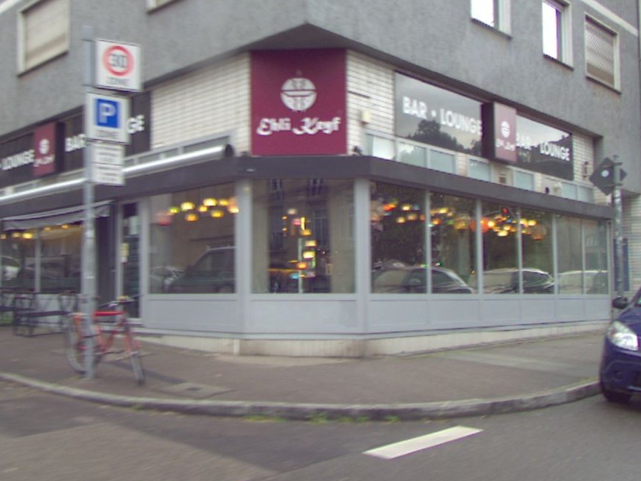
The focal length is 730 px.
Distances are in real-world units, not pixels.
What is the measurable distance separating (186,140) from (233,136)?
1.08m

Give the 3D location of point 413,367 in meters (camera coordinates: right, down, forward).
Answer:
(1.12, 1.54, 9.48)

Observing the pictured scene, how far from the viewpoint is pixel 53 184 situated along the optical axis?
13.3 metres

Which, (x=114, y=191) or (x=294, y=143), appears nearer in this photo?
(x=294, y=143)

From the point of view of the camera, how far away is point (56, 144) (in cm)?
1408

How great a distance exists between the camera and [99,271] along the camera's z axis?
13.0 metres

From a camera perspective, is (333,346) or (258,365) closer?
(258,365)

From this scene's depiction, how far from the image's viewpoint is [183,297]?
11065 mm

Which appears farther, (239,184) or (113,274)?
(113,274)

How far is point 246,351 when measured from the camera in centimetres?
1016

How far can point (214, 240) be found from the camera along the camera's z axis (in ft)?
41.7

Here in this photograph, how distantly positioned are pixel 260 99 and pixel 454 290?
4694 mm

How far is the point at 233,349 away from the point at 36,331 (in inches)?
180

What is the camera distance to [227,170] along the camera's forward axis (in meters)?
10.2

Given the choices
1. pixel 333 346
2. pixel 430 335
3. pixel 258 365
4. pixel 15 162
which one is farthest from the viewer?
pixel 15 162

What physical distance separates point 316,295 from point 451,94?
4.77 meters

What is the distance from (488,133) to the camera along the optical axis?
45.1ft

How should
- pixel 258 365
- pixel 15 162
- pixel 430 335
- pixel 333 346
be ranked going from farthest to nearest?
pixel 15 162
pixel 430 335
pixel 333 346
pixel 258 365

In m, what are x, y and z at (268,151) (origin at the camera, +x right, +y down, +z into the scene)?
(-0.77, -1.24, 10.66)

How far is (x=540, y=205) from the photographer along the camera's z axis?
14827 mm

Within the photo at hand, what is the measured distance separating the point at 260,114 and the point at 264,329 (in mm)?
3008

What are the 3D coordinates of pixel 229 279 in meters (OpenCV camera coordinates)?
(-1.34, 0.55, 10.58)

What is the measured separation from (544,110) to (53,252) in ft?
45.6
